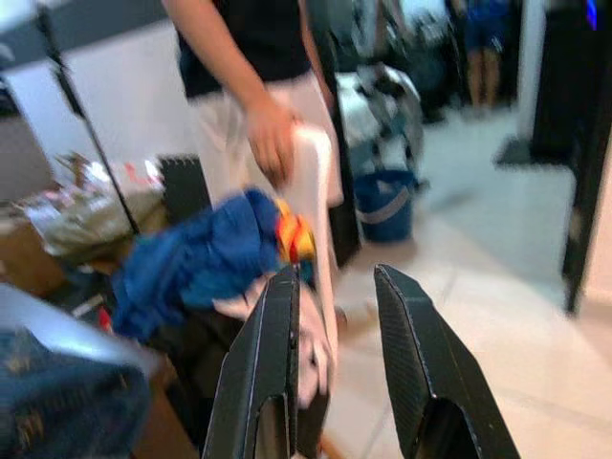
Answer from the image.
Which half of a non-mirrored copy of this photo contains the dark garment near (x=69, y=406), left or right?
left
Sharing only one half of the picture, right or left, which half would mostly leave out the dark garment near (x=69, y=406)?
right
Nudging the blue garment near (x=205, y=260) so it sits further from the image's vertical centre line means moving it which way, left or right?
left
